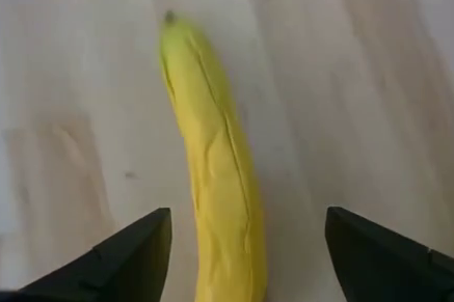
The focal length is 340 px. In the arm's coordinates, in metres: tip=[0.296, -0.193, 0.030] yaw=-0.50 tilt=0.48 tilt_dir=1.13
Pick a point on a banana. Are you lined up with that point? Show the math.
Banana: pixel (215, 193)
Spot straight below the gripper: (249, 217)
Error right in the image ≈ -0.012 m
Error up in the image ≈ 0.009 m
Image right, in the arm's axes = (cos(yaw), sin(yaw)) = (cos(-0.50), sin(-0.50)) = (0.878, -0.479)
Image up, in the arm's axes = (-sin(yaw), cos(yaw)) = (0.479, 0.878)
Move = error right × image right + error up × image up = -0.012 × (0.878, -0.479) + 0.009 × (0.479, 0.878) = (-0.006, 0.014) m
Target = tip + move = (0.296, -0.193) + (-0.006, 0.014) = (0.290, -0.179) m
Distance to move = √((-0.006)² + 0.014²) = 0.015 m
Lined up (within 0.02 m)? 0.015 < 0.02, so yes
